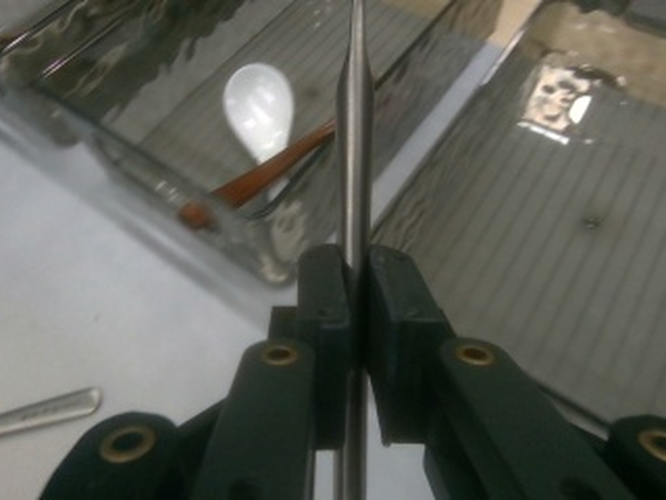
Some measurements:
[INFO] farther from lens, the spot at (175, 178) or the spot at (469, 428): spot at (175, 178)
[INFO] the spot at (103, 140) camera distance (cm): 21.2
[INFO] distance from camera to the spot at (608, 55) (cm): 30.8
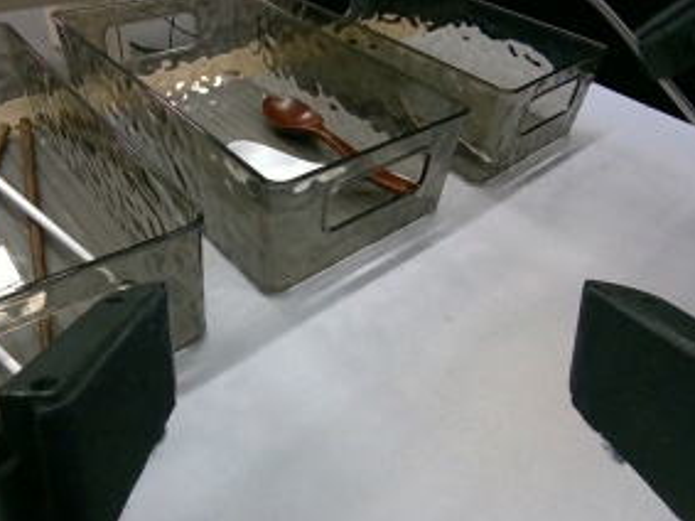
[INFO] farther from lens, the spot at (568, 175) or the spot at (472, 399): spot at (568, 175)
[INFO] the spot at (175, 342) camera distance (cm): 25.6
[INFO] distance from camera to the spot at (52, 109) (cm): 33.7
